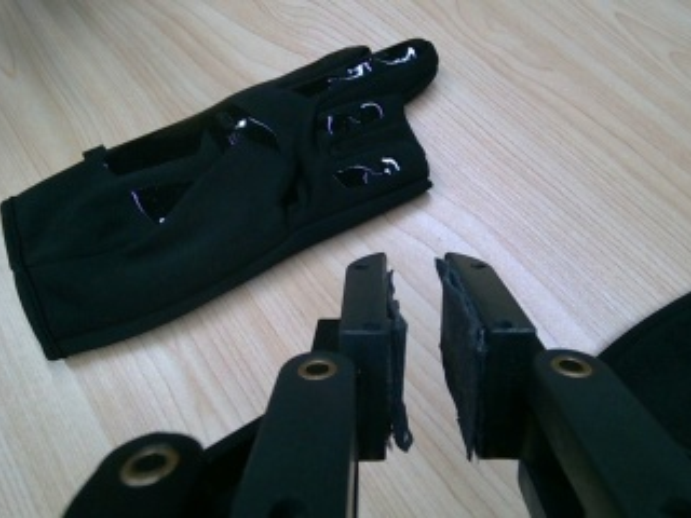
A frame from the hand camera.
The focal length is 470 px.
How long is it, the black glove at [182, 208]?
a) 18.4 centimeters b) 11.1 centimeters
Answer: a
